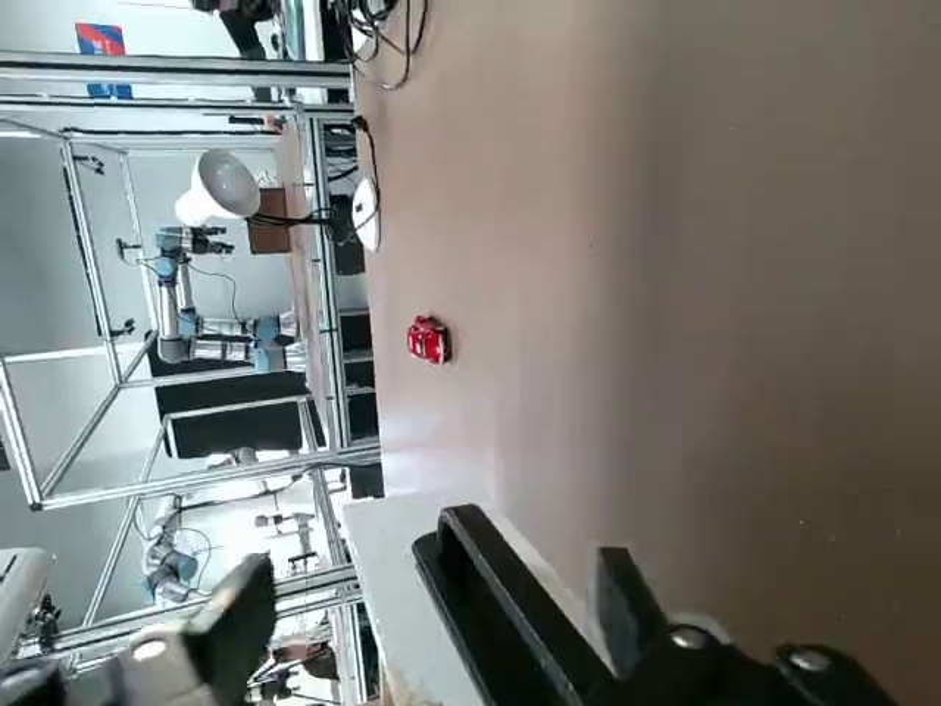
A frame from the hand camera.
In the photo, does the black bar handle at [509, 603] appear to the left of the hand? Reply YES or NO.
NO.
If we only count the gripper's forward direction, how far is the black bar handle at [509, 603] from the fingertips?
0.019 meters in the pointing direction.
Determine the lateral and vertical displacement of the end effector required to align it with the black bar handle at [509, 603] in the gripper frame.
Go 0.020 meters right and 0.025 meters down.
